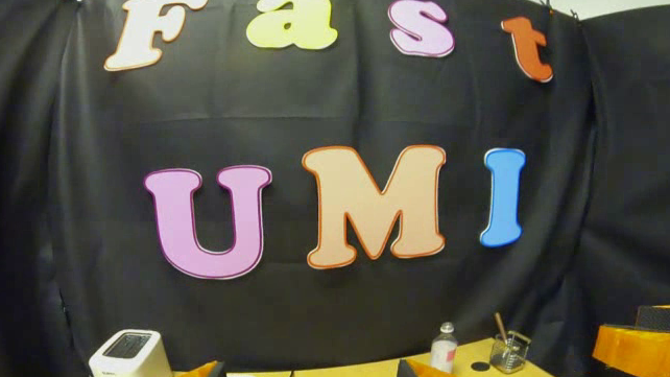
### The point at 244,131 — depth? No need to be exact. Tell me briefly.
The point at 244,131 sits about 74 cm away.

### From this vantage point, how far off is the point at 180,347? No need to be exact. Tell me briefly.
69 cm from the camera.

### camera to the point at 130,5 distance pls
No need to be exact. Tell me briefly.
Somewhere near 70 cm.

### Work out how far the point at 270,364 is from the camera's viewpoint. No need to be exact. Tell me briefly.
The depth is 72 cm.

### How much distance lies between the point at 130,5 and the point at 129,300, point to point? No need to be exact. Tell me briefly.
approx 94 cm

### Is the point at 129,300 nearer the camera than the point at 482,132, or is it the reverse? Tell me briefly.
It's the point at 129,300.

